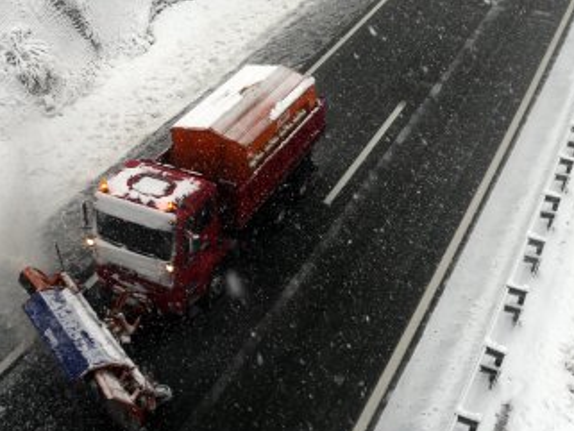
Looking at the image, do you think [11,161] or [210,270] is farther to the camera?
[11,161]

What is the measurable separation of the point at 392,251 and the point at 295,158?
8.48ft

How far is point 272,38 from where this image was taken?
1952cm

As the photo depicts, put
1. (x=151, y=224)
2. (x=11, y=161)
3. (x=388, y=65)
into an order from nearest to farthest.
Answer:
(x=151, y=224)
(x=11, y=161)
(x=388, y=65)

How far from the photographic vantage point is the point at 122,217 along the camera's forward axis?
11.1m

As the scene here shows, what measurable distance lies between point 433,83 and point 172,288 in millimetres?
9513

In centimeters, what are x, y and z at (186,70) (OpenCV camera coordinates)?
(-253, -369, 1810)

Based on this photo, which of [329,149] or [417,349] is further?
[329,149]

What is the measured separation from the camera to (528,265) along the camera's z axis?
12693 millimetres

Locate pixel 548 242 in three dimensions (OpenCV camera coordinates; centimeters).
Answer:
(473, 44, 1340)

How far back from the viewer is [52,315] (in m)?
10.4

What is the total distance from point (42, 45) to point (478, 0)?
12706 mm

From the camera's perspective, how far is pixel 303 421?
10367mm

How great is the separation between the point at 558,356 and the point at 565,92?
8.49 metres

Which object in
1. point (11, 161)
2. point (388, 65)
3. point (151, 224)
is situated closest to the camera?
point (151, 224)

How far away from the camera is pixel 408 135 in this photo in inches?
630

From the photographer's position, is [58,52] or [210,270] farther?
[58,52]

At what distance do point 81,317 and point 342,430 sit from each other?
3953 mm

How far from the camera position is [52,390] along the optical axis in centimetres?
1063

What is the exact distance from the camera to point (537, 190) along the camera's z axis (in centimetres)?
1462

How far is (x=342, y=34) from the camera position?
19.7 meters

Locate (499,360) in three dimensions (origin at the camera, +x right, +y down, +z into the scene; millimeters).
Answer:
(3031, 2028, 10673)

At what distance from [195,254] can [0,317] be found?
130 inches
